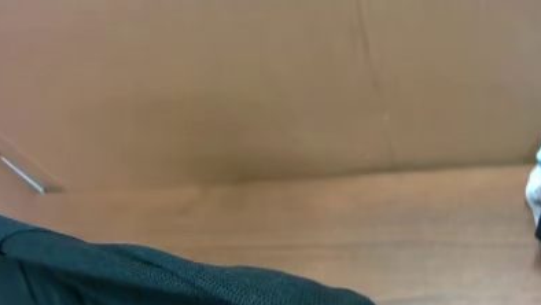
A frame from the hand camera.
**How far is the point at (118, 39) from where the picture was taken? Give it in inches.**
29.3 in

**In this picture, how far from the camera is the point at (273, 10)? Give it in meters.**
0.645 m

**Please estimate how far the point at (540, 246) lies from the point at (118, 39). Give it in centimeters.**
74.0 cm

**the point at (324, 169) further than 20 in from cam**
Yep

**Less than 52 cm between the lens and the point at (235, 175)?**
Nope

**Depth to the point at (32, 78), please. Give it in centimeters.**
86.2 cm

